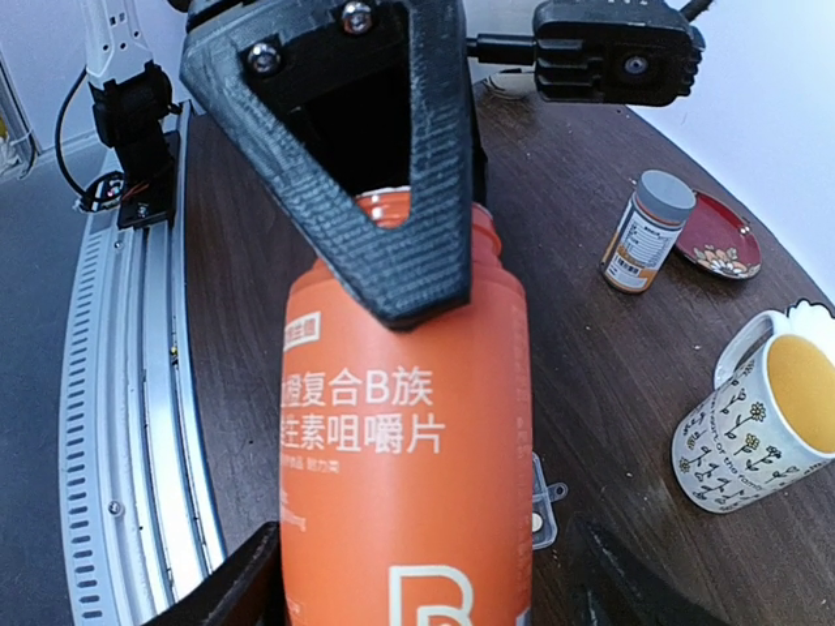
Q: my fingertips and the orange bottle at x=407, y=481: how far apart?
A: 0.038 m
